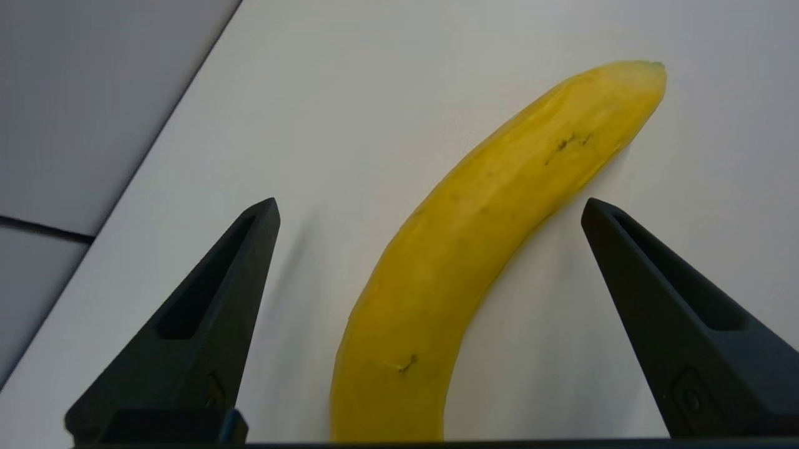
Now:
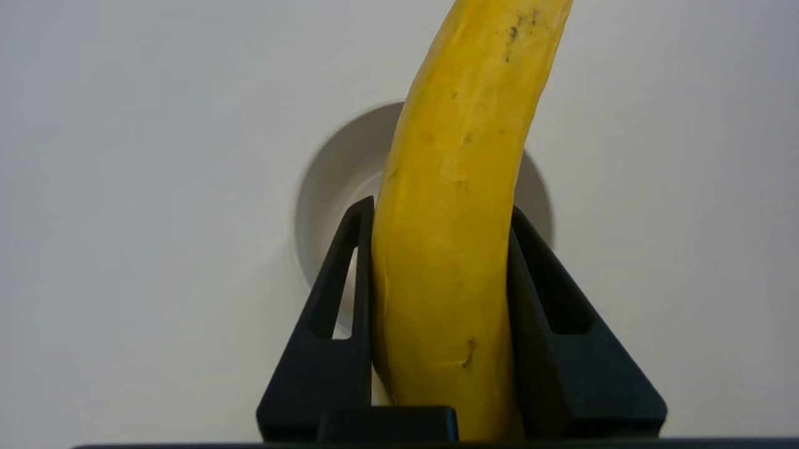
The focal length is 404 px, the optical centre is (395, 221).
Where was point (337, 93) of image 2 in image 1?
out of view
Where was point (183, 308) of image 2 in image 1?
out of view
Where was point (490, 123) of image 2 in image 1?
moved
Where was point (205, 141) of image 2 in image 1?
out of view
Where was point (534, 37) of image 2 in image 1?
moved
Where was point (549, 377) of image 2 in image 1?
on the gripper
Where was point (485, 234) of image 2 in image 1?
moved
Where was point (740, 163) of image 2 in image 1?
out of view
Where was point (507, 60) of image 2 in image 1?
moved
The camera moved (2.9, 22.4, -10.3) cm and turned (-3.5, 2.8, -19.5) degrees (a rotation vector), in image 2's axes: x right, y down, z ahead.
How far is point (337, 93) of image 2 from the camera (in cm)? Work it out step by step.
In image 1: out of view, so can't triangulate
Estimated depth ≈ 24.3 cm
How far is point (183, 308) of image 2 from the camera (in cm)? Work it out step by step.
In image 1: out of view, so can't triangulate
Estimated depth ≈ 22.6 cm
